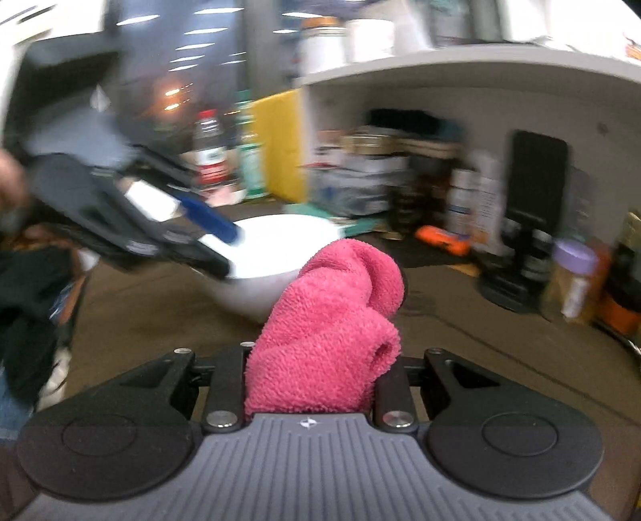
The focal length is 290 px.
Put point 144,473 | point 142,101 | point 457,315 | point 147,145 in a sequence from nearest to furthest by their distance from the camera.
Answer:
point 144,473
point 147,145
point 457,315
point 142,101

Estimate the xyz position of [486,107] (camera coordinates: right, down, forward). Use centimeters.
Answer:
(26.5, -23.2, 34.3)

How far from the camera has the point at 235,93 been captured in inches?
39.85

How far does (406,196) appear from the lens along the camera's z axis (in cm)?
37.5

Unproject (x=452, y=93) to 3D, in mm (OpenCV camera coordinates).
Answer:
(230, -273, 383)

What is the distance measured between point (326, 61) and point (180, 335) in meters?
0.450

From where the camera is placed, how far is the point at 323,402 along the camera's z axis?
0.062m

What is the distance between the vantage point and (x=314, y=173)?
1.560 ft

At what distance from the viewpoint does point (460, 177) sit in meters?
0.365

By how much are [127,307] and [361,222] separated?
326 mm

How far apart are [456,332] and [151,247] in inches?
9.47

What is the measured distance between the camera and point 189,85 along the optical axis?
91.7 cm

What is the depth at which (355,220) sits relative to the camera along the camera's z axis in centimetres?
42.3

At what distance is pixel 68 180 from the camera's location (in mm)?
124

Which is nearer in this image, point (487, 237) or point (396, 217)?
point (487, 237)

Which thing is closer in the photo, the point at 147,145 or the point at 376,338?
the point at 376,338

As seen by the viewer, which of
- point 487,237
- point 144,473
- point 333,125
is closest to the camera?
point 144,473

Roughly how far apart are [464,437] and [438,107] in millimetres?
511

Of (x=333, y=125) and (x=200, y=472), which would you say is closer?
(x=200, y=472)

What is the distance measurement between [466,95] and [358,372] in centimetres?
47.4

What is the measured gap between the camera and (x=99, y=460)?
0.033 meters

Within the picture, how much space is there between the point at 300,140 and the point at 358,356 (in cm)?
49.1

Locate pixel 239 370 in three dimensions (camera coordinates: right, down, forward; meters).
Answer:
(-0.020, 0.030, 0.078)
